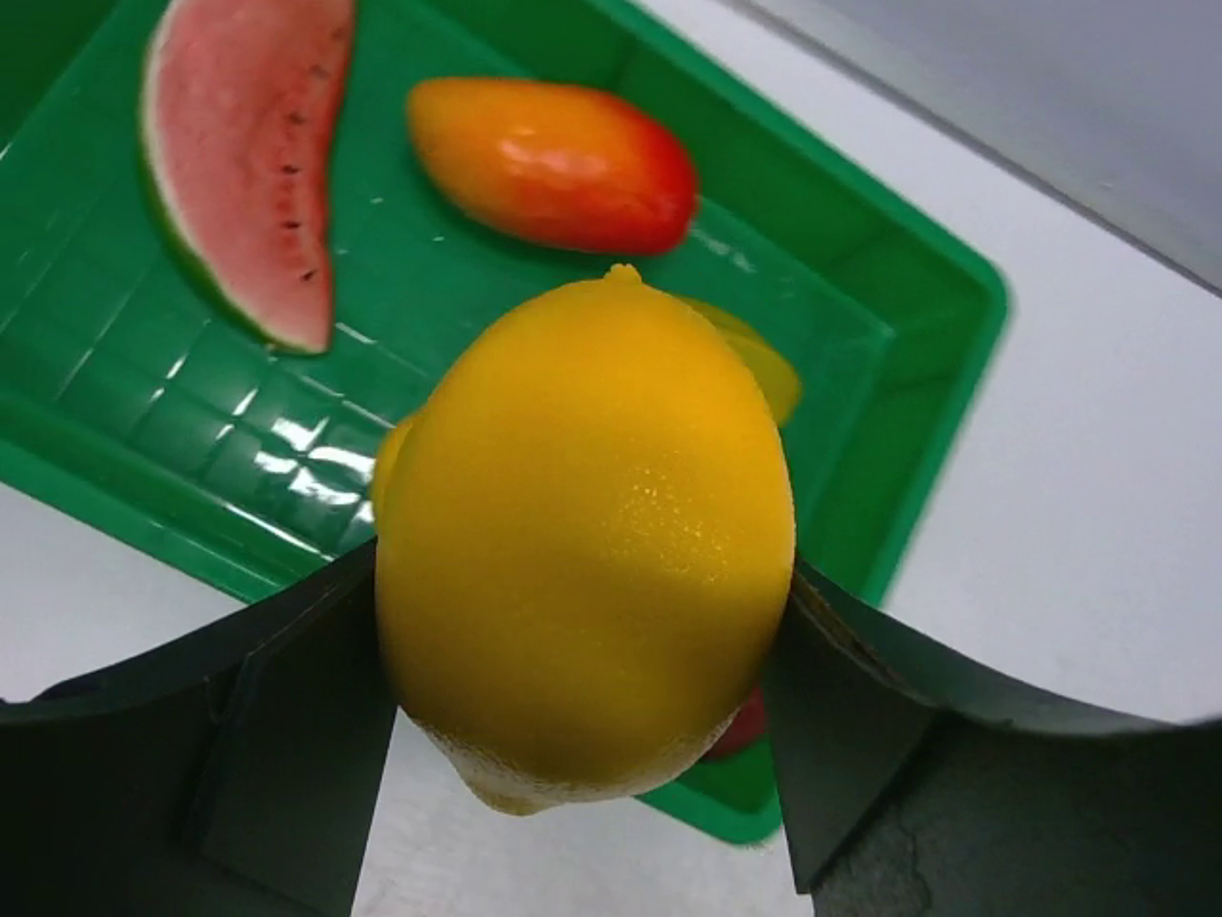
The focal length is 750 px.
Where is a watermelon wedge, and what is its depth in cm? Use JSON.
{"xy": [239, 161], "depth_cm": 26.3}
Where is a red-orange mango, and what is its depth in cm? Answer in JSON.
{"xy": [556, 161], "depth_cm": 26.9}
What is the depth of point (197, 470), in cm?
27.7
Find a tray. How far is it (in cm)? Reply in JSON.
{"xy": [917, 365], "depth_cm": 32.8}
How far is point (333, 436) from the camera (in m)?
0.291
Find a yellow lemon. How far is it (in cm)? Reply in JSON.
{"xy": [583, 537], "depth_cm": 10.0}
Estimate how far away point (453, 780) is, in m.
0.296
